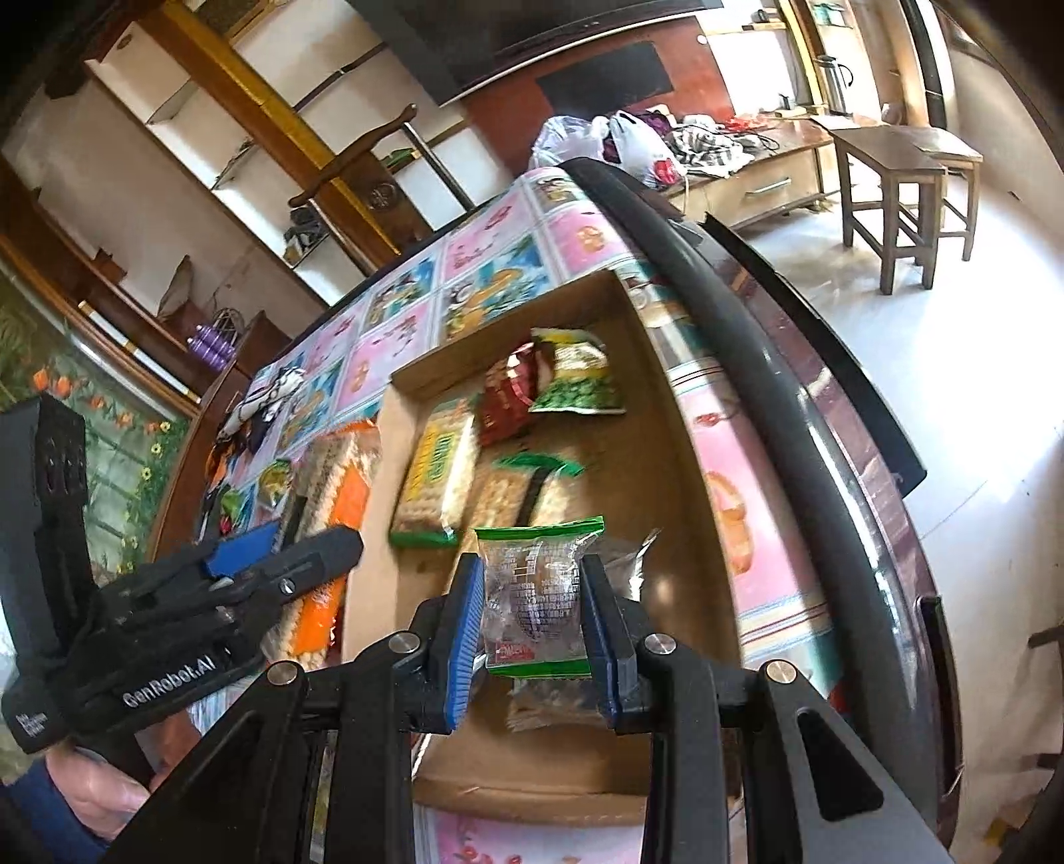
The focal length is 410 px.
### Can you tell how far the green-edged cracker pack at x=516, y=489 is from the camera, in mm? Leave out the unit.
216

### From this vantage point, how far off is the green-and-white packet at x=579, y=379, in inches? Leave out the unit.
9.2

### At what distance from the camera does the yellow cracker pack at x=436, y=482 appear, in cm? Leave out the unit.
25.3

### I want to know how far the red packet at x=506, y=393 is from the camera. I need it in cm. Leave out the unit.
24.9

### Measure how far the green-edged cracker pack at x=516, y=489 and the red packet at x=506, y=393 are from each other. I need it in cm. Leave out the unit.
6.6

